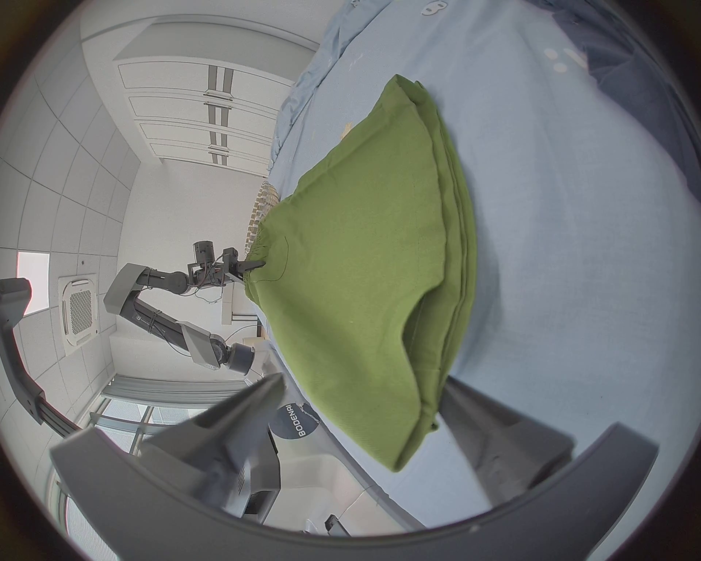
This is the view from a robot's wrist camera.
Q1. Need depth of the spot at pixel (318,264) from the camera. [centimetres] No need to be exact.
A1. About 24 cm

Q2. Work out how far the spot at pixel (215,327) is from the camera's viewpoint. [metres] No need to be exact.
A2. About 2.92 m

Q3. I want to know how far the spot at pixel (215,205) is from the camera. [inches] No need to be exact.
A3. About 102 in

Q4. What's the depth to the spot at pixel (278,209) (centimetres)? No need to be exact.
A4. About 35 cm

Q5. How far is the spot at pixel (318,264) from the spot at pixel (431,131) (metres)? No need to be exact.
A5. About 0.19 m

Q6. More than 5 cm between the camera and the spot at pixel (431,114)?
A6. Yes

